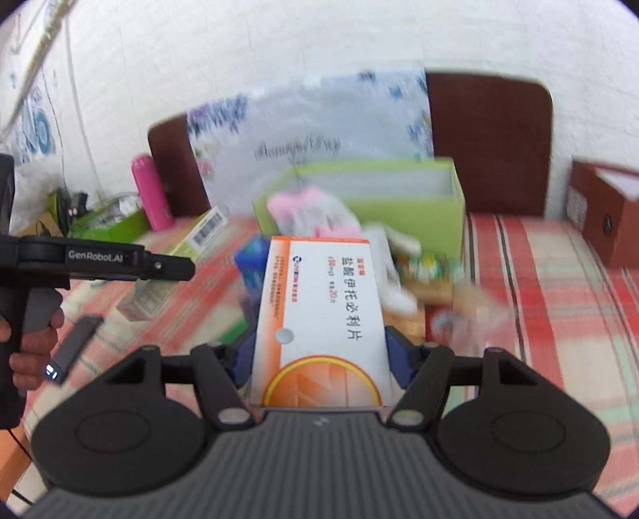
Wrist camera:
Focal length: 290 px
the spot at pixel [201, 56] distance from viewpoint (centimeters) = 47.3
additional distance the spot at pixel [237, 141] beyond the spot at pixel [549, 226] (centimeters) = 16.6
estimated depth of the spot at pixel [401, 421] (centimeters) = 5.5
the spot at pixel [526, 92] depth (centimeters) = 32.0
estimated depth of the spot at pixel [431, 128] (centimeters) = 41.2
